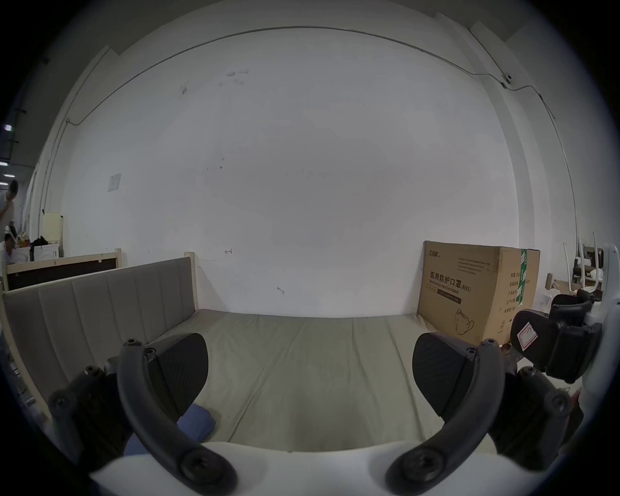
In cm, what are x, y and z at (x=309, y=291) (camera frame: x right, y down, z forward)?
(-0.1, 26.2, 108.5)

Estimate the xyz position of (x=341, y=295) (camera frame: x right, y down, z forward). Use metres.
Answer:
(0.194, 0.289, 1.087)

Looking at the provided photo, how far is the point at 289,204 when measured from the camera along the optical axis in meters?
1.058

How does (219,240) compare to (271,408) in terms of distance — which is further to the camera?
(219,240)

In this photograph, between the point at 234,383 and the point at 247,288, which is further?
the point at 247,288

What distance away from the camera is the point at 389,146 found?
3.376ft

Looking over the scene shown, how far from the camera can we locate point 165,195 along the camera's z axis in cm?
102.9

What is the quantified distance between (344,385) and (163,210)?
1.481 m

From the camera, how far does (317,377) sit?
21.38 inches

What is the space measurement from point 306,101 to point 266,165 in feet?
1.817

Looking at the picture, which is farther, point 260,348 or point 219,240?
point 219,240

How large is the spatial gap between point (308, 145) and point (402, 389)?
1.293m

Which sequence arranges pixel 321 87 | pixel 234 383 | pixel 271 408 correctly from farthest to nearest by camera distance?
pixel 321 87 → pixel 234 383 → pixel 271 408

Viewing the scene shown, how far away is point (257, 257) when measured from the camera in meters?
1.074

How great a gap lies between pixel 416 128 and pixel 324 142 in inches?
28.03

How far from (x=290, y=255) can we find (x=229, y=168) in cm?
68.2

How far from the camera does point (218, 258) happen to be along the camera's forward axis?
3.514 ft

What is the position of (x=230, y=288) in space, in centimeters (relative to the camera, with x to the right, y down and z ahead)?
(-50.1, 25.3, 108.1)

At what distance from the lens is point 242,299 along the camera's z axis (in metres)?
1.085

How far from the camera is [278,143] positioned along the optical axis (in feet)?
3.389

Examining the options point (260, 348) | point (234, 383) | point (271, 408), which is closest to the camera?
point (271, 408)

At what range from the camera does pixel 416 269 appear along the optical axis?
3.555 feet

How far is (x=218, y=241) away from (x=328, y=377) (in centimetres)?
95.9
